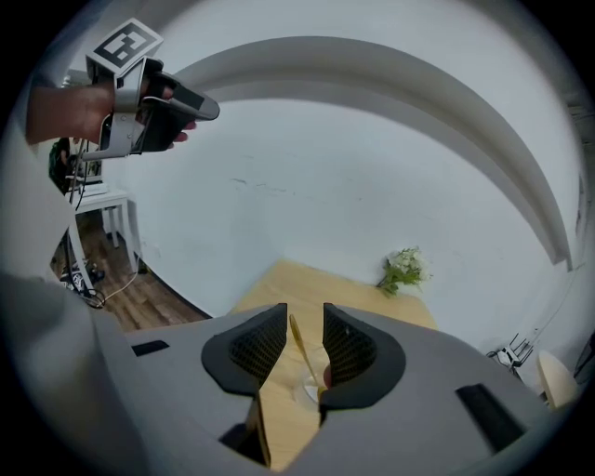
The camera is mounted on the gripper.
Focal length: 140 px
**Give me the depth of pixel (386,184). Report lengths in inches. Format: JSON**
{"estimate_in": 16.0}

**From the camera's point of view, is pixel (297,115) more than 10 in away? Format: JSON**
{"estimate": true}

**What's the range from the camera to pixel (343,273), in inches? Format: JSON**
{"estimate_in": 20.3}

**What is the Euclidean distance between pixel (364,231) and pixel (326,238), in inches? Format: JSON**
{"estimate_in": 5.3}

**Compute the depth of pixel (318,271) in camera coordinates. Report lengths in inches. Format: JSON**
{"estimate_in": 20.2}

